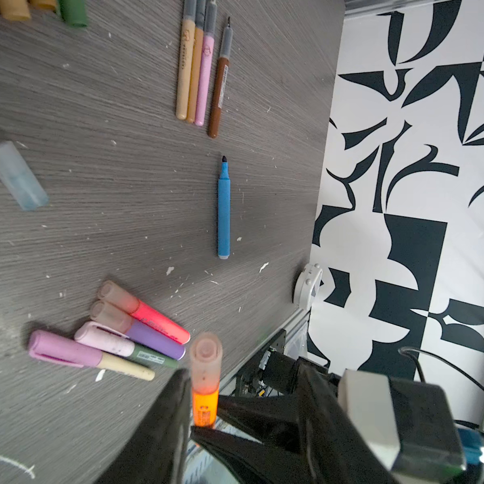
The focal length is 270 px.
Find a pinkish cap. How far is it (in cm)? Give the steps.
Pixel: (53, 348)
Edge pixels: (29, 341), (98, 364)
Apparent size = √((98 - 29)² + (364 - 341)²) = 73 px
Real size ≈ 5.5 cm
Distance = focal length · real size / apparent size = 270 · 5.5 / 73 = 20.3 cm
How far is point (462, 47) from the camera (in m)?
0.594
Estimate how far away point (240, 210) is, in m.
0.396
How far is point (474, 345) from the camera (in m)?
0.621
